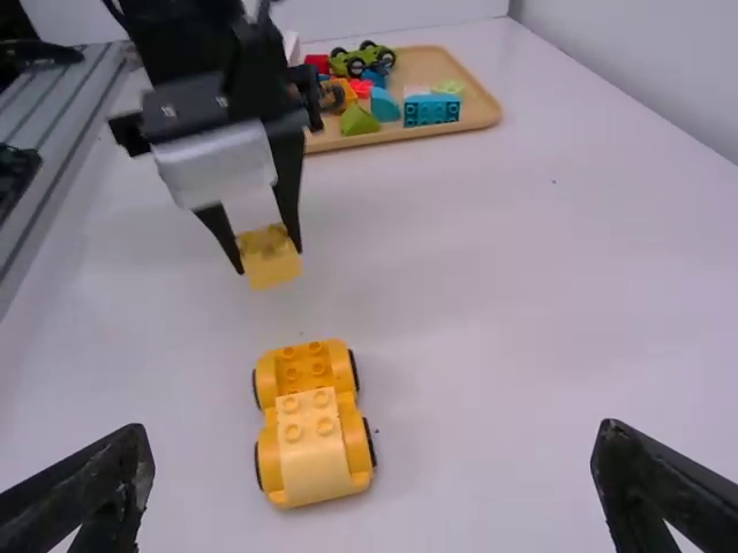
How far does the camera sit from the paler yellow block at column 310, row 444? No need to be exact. It's about 9 inches away.
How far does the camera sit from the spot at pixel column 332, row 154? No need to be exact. It's about 20 inches away.
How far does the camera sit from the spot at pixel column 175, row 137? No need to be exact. It's about 7 inches away.
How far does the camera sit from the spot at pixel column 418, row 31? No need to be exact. It's about 31 inches away.
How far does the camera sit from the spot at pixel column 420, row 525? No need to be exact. It's about 9 inches away.
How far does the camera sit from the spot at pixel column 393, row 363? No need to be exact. It's about 12 inches away.
